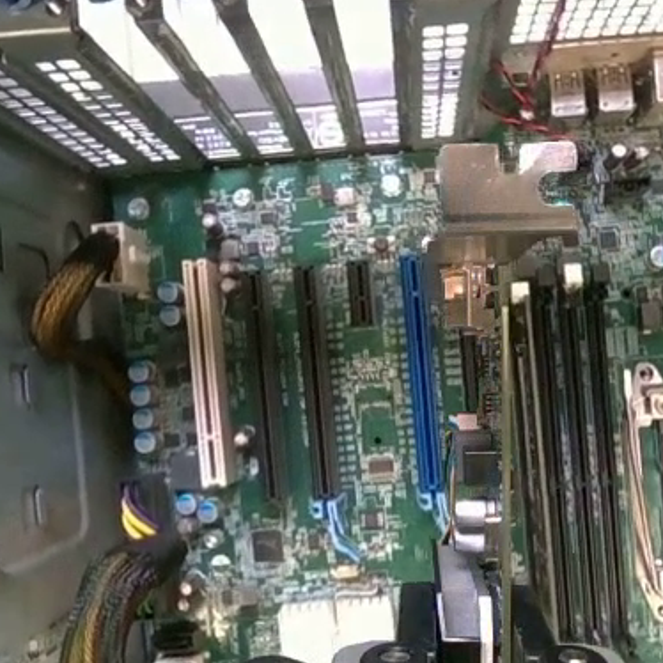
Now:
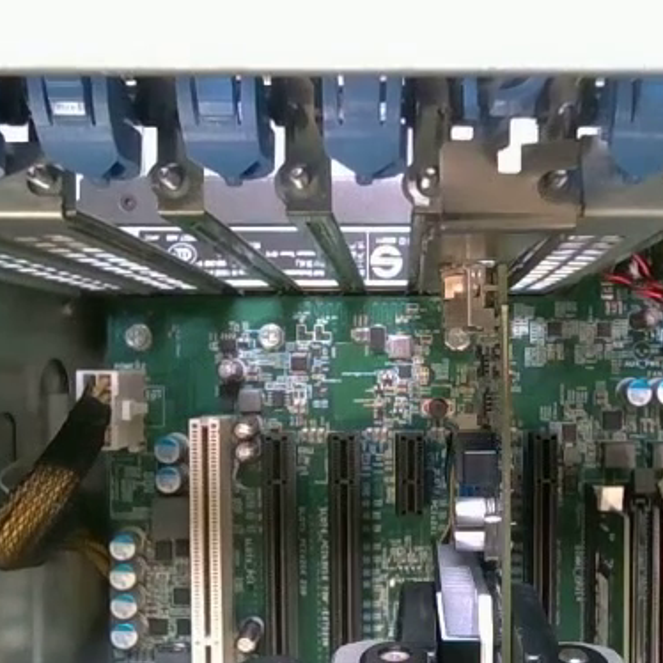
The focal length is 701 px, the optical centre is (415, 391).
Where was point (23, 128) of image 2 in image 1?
out of view
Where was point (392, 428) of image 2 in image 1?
[345, 263]
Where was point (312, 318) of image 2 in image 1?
[275, 181]
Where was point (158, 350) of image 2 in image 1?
[155, 217]
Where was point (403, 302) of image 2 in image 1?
[346, 162]
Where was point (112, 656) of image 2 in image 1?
[137, 464]
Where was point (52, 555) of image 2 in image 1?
[83, 369]
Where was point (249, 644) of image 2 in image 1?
[243, 438]
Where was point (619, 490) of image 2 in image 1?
[525, 284]
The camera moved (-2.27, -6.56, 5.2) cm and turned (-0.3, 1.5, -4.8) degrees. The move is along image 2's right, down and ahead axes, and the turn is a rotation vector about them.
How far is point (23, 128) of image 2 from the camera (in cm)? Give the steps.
Same point in image 1: out of view, so can't triangulate
Estimated depth ≈ 10.6 cm
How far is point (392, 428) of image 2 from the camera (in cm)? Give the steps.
Same point in image 1: (345, 263)
Lens distortion: small
With the camera's turn undone = (345, 263) rotated by (0.3, -1.5, 4.8) degrees = (338, 253)
Disparity in y = 253 − 428 = -175 px
Pixels from centre = 253 − 391 = -138 px
Depth = (focal length × move down − pixels from centre × move ahead) / disparity = (701 × (-6.56) − (-138) × 5.2) / (-175) = (-4598.56 − (-717.6)) / (-175) = -3880.96 / (-175) = 22.2 cm
